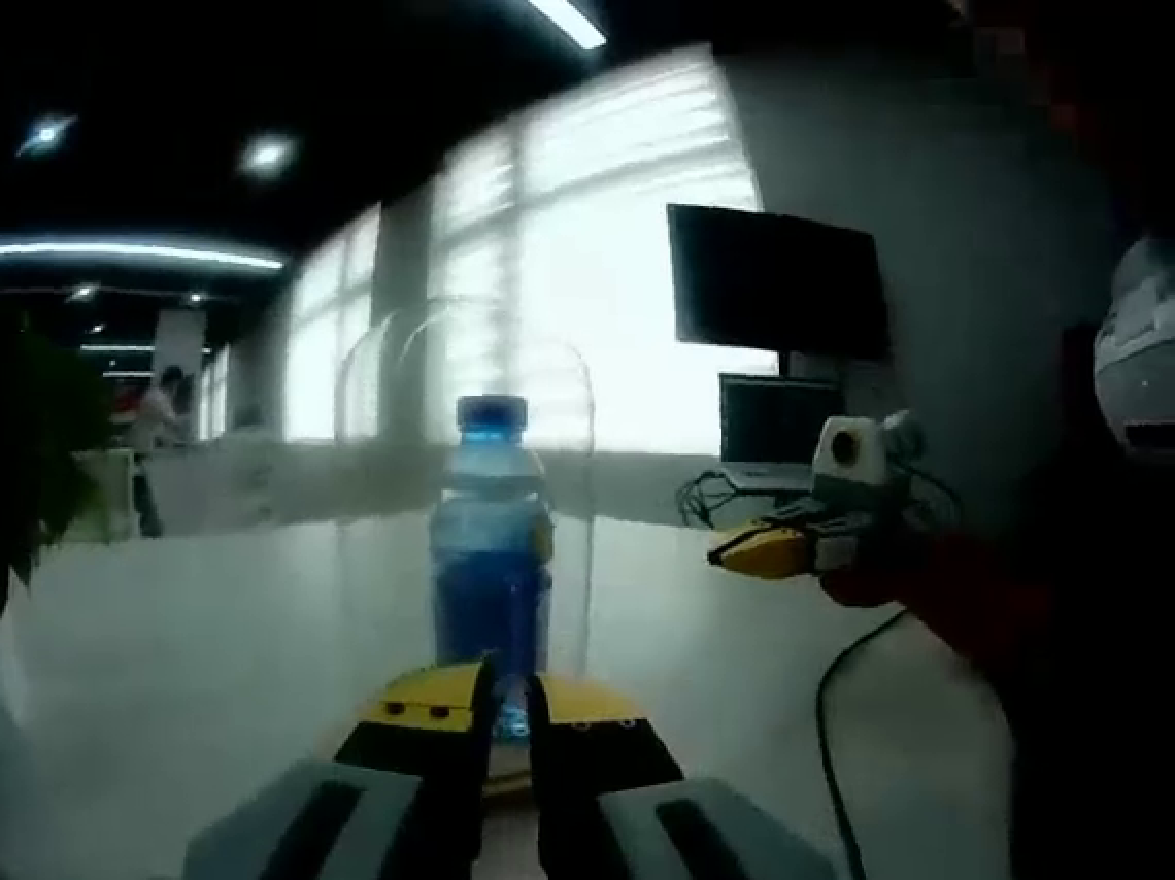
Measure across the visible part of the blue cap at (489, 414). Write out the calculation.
True size ≈ 3.7 cm
Endpoints: (458, 414), (526, 414)
Apparent size = 526 - 458 = 68 px
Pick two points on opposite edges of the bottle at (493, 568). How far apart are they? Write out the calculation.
True size ≈ 6.2 cm
Endpoints: (433, 568), (547, 568)
Apparent size = 547 - 433 = 114 px
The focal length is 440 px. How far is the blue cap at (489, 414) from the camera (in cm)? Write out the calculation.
Depth = focal length × true size / apparent size = 440 × 3.7 / 68 = 23.9 cm
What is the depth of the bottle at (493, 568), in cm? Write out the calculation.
Depth = focal length × true size / apparent size = 440 × 6.2 / 114 = 23.9 cm
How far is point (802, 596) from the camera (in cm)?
48.5
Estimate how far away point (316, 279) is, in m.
3.172
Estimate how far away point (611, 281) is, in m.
1.582
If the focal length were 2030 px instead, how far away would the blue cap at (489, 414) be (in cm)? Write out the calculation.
Depth = focal length × true size / apparent size = 2030 × 3.7 / 68 = 110.5 cm
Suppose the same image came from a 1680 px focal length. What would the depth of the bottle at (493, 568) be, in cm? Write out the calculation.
Depth = focal length × true size / apparent size = 1680 × 6.2 / 114 = 91.4 cm
